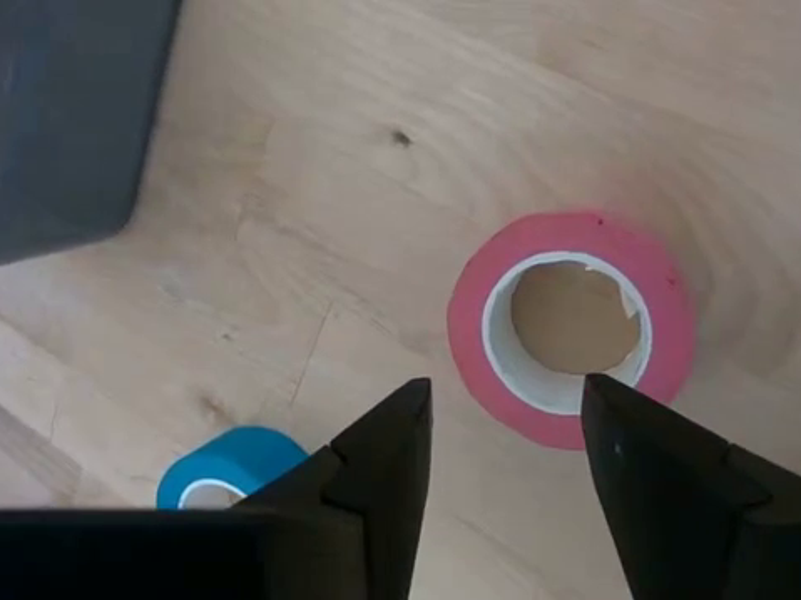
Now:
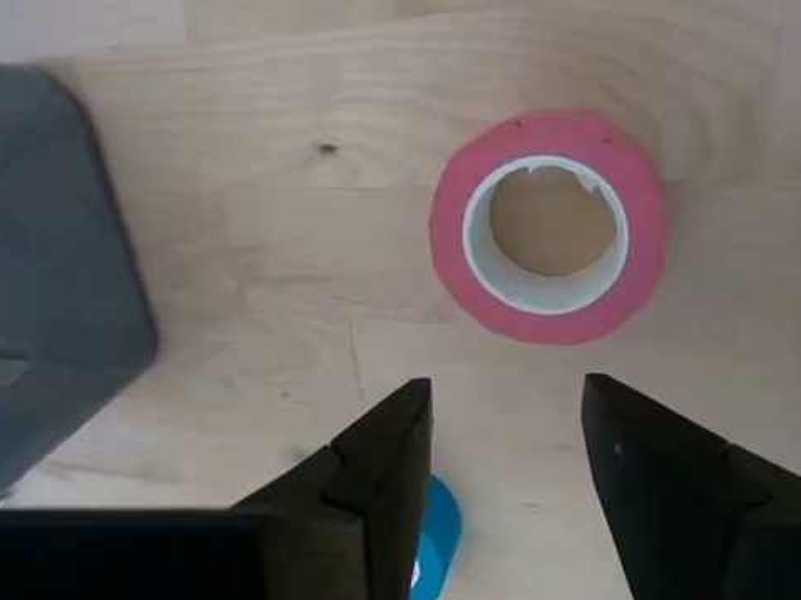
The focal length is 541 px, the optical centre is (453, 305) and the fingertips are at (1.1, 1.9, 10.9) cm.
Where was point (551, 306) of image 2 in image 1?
[536, 398]
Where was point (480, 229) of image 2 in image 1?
[507, 294]
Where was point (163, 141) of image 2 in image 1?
[249, 39]
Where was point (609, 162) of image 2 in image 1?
[660, 299]
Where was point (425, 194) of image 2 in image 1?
[472, 232]
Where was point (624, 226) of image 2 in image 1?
[645, 363]
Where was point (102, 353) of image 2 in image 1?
[70, 205]
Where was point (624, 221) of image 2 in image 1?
[647, 359]
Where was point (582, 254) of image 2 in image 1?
[585, 362]
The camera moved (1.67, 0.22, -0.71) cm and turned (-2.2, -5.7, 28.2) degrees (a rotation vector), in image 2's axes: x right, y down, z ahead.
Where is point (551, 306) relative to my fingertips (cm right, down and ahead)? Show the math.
Match in image 1: (536, 398)
Lens distortion: small
With the camera's turn undone = (536, 398) rotated by (2.2, 5.7, -28.2) degrees = (620, 315)
Disparity in x = 620 − 551 = 69 px
Pixels from centre = 620 − 453 = 167 px
Depth = (focal length × move right − pixels from centre × move ahead) / disparity = (541 × 1.67 − 167 × (-0.71)) / 69 = (903.47 − (-118.57)) / 69 = 1022.04 / 69 = 14.8 cm
Right of the camera = (x − centre x) × depth / focal length = (551 − 453) × 14.8 / 541 = 2.7 cm
Down from the camera = (y − centre y) × depth / focal length = (306 − 305) × 14.8 / 541 = 0.0 cm
From the fingertips = (right, down, depth) − fingertips = (2.7, 0.0, 14.8) − (1.1, 1.9, 10.9) = (1.6, -1.9, 3.9) cm
Would closing now pinch that exact spot? no
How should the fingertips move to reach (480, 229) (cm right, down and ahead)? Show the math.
Match in image 1: (507, 294)
Lens distortion: small
With the camera's turn undone = (507, 294) rotated by (2.2, 5.7, -28.2) degrees = (543, 236)
Disparity in x = 543 − 480 = 63 px
Pixels from centre = 543 − 453 = 90 px
Depth = (focal length × move right − pixels from centre × move ahead) / disparity = (541 × 1.67 − 90 × (-0.71)) / 63 = (903.47 − (-63.9)) / 63 = 967.37 / 63 = 15.4 cm
Right of the camera = (x − centre x) × depth / focal length = (480 − 453) × 15.4 / 541 = 0.8 cm
Down from the camera = (y − centre y) × depth / focal length = (229 − 305) × 15.4 / 541 = -2.2 cm
From the fingertips = (right, down, depth) − fingertips = (0.8, -2.2, 15.4) − (1.1, 1.9, 10.9) = (-0.3, -4.1, 4.5) cm
Would closing now pinch that exact spot? no
